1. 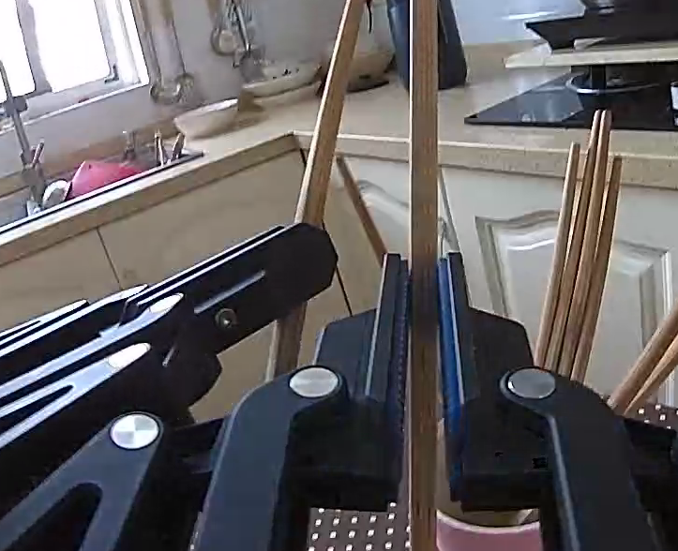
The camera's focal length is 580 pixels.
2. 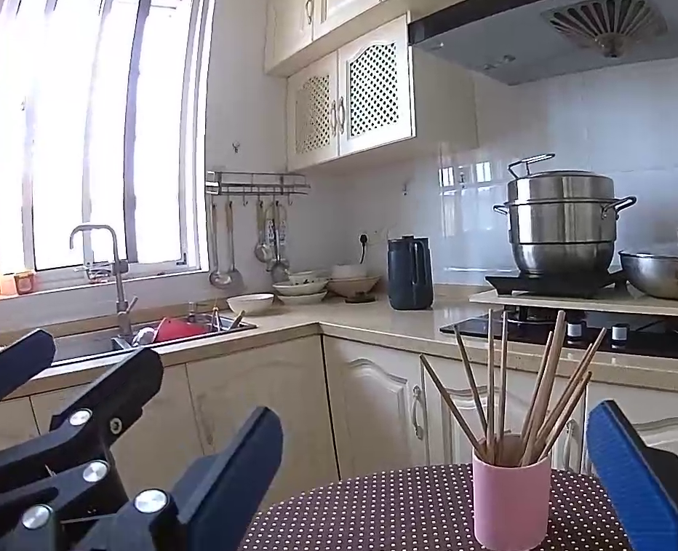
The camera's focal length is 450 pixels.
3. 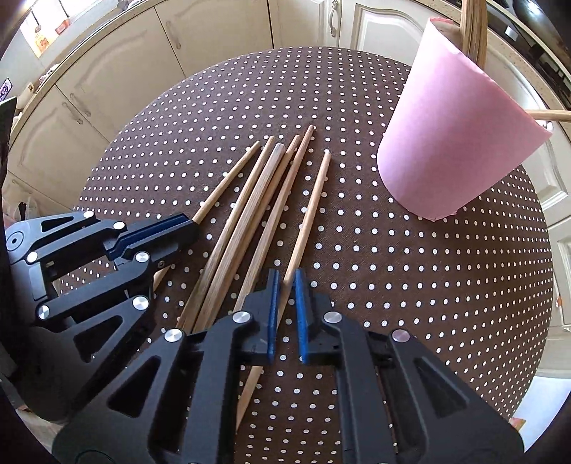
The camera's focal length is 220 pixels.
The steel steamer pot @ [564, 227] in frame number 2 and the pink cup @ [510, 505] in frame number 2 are 0.66 metres apart.
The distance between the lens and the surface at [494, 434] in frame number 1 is 0.07 metres.
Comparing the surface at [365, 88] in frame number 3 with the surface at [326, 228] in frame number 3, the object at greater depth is the surface at [365, 88] in frame number 3.
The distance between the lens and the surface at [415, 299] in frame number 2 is 1.27 metres.
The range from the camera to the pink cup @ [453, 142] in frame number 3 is 0.07 metres.
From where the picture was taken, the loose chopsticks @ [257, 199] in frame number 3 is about 0.13 metres away.
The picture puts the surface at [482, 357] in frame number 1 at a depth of 0.08 metres.
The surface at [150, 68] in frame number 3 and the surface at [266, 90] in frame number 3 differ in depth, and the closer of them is the surface at [266, 90] in frame number 3.
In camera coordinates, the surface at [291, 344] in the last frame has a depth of 0.11 metres.
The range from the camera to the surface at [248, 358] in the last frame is 0.06 metres.
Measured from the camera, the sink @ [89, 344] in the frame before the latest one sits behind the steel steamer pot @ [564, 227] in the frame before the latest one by 0.39 metres.
